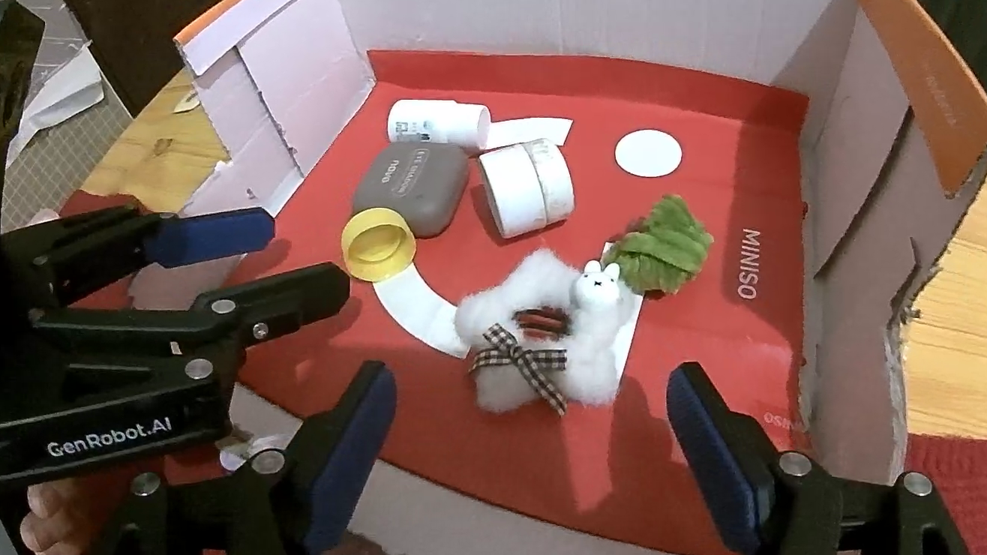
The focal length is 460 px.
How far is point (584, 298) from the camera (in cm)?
15.4
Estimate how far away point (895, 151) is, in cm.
11.1
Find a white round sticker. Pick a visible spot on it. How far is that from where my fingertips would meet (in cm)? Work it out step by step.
Where the fingertips would meet: pixel (532, 376), depth ≈ 12.9 cm
White round sticker: pixel (646, 150), depth ≈ 21.7 cm
Forward = object depth - fingertip depth = 21.7 - 12.9 = 8.8 cm
Right of the fingertips ≈ 5.6 cm
Down from the fingertips ≈ -8.4 cm
Straight-line distance = √(forward² + right² + down²) = √(8.8² + 5.6² + (-8.4)²) = 13.4 cm
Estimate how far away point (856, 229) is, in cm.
13.9
